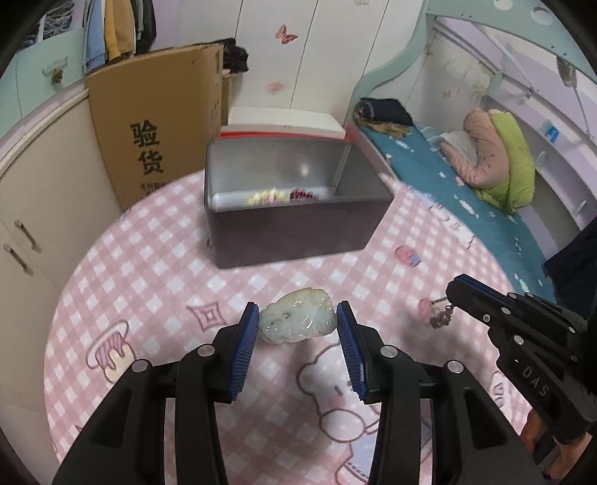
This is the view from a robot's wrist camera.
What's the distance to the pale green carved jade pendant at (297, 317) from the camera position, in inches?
about 4.7 inches

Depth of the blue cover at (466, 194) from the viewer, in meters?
about 1.002 meters

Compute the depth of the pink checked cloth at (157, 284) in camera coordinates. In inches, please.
about 6.3 inches

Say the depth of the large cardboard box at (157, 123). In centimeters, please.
about 56.0 centimeters

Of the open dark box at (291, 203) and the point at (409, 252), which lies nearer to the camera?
the open dark box at (291, 203)

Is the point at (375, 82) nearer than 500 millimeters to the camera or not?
no

